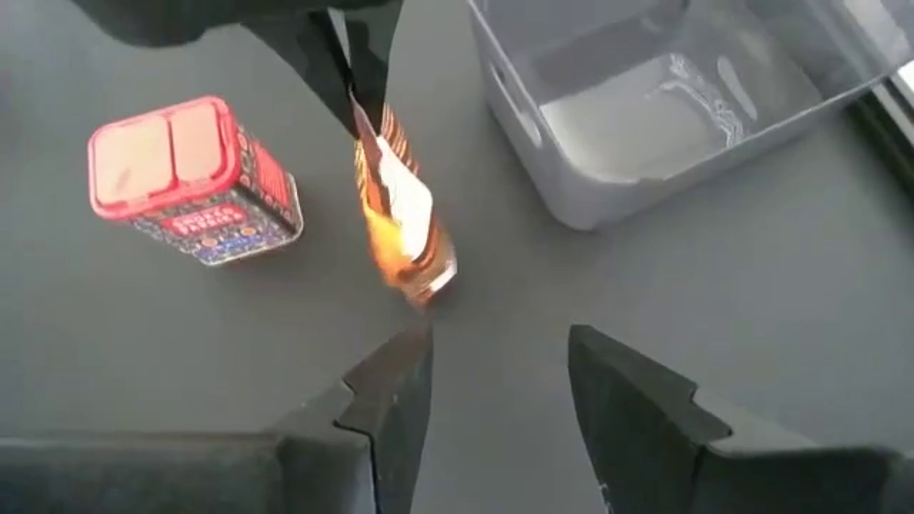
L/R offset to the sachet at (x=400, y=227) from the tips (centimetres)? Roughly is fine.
Left by 3 cm
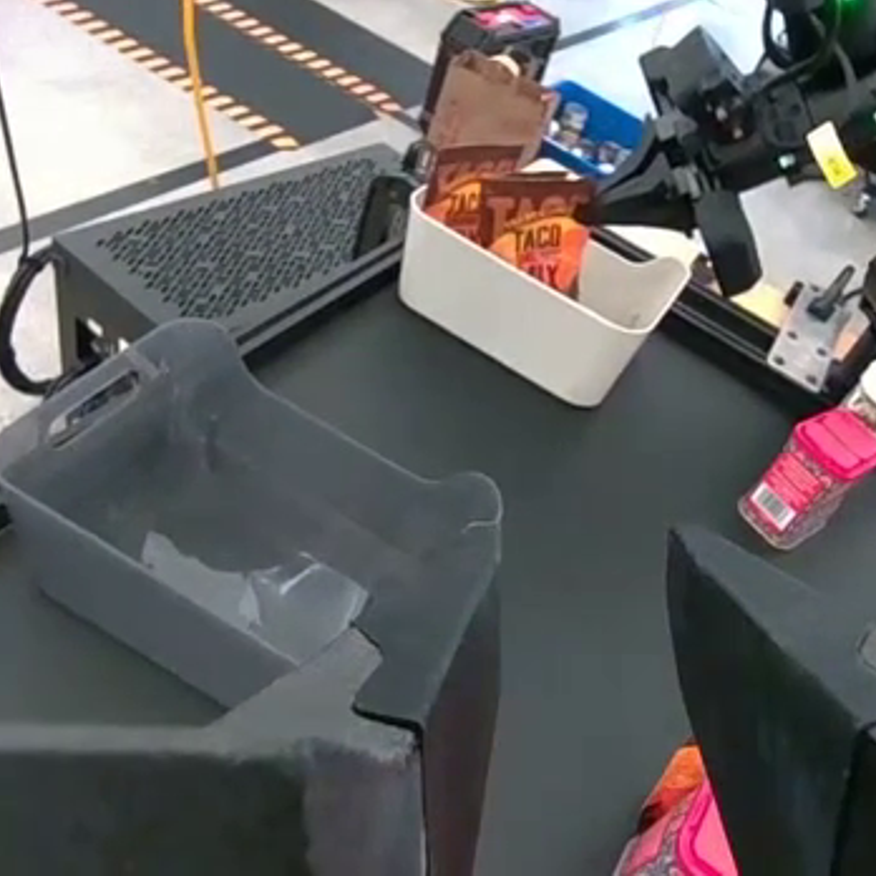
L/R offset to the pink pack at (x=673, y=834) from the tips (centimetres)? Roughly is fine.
Right by 5 cm
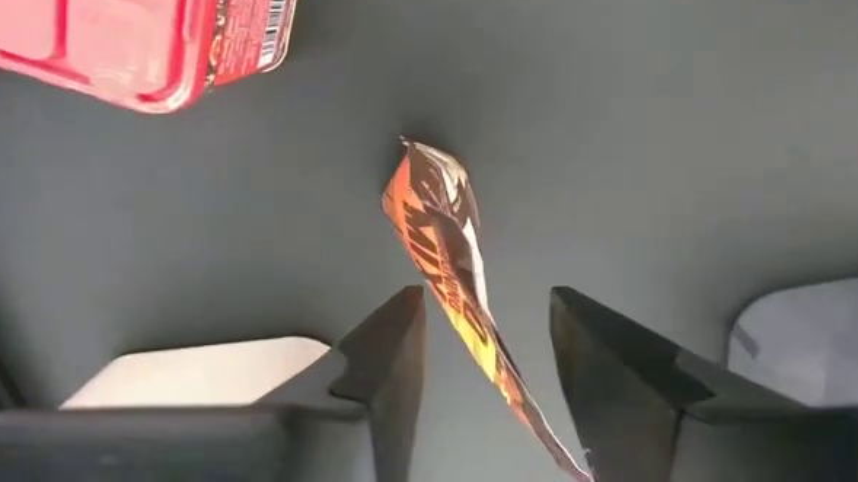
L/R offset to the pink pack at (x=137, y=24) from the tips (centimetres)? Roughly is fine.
Left by 7 cm
